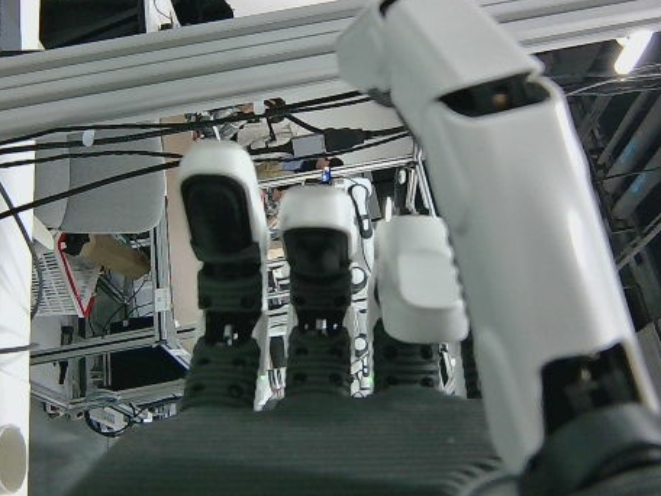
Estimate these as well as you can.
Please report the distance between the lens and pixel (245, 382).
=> 0.18 metres
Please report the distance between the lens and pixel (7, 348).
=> 1.01 metres
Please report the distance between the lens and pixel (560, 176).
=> 0.10 metres
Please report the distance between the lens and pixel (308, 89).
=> 0.50 metres
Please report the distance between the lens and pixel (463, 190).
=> 0.11 metres
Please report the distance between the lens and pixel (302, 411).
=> 0.13 metres
